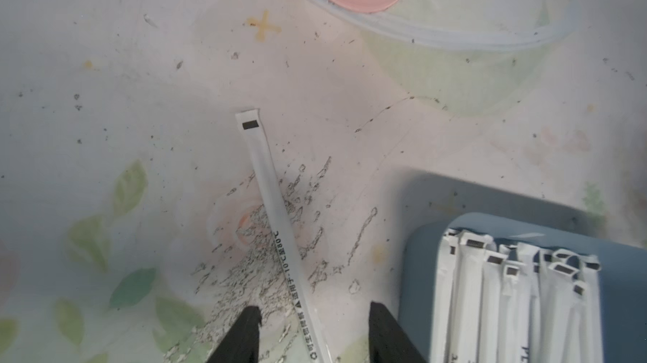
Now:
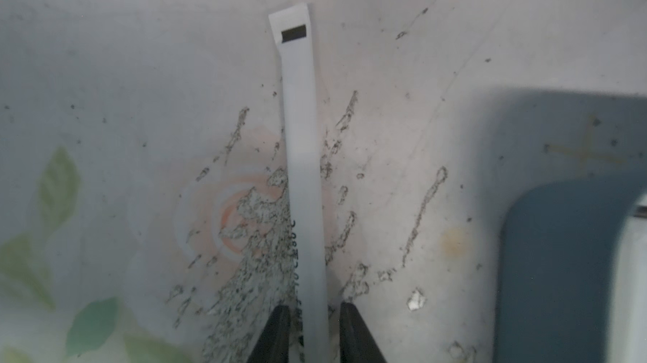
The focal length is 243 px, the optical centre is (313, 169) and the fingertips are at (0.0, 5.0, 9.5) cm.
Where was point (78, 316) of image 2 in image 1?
[125, 279]
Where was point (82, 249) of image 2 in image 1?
[138, 231]
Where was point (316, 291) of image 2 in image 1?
[298, 275]
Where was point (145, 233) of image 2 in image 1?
[185, 225]
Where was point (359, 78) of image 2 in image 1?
[333, 149]
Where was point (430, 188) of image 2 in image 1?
[367, 218]
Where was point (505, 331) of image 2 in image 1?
[403, 308]
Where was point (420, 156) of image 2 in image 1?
[363, 199]
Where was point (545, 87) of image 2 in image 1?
[430, 171]
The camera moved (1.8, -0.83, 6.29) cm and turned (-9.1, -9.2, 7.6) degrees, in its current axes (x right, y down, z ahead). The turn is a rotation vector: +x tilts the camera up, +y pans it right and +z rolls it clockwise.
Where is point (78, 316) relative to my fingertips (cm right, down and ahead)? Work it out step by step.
Same point in image 1: (125, 279)
Lens distortion: small
With the camera's turn undone = (125, 279) rotated by (9.1, 9.2, -7.6) degrees = (200, 245)
Parallax in x = 200 − 78 = 122 px
Pixels from centre = 200 − 313 = -113 px
Depth = (focal length × move right − pixels from centre × move ahead) / parallax = (243 × 1.8 − (-113) × 6.29) / 122 = (437.4 − (-710.77)) / 122 = 1148.17 / 122 = 9.4 cm
Right of the camera ≈ -9.2 cm
Down from the camera ≈ 5.3 cm
From the fingertips = (right, down, depth) − fingertips = (-9.2, 5.3, 9.4) − (0.0, 5.0, 9.5) = (-9.2, 0.3, -0.1) cm
If I closed now, would that point be between the fingertips? no
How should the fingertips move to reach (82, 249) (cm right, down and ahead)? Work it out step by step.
Same point in image 1: (138, 231)
Lens distortion: small
With the camera's turn undone = (138, 231) rotated by (9.1, 9.2, -7.6) degrees = (202, 205)
Parallax in x = 202 − 82 = 120 px
Pixels from centre = 202 − 313 = -111 px
Depth = (focal length × move right − pixels from centre × move ahead) / parallax = (243 × 1.8 − (-111) × 6.29) / 120 = (437.4 − (-698.19)) / 120 = 1135.59 / 120 = 9.5 cm
Right of the camera ≈ -9.1 cm
Down from the camera ≈ 2.9 cm
From the fingertips = (right, down, depth) − fingertips = (-9.1, 2.9, 9.5) − (0.0, 5.0, 9.5) = (-9.1, -2.1, 0.0) cm
If I closed now, would that point be between the fingertips? no
